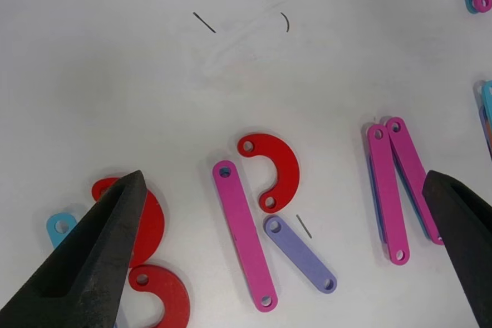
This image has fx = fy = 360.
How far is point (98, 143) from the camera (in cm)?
27.7
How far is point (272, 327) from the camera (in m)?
0.312
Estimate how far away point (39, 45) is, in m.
0.268
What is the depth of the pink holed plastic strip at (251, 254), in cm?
30.0
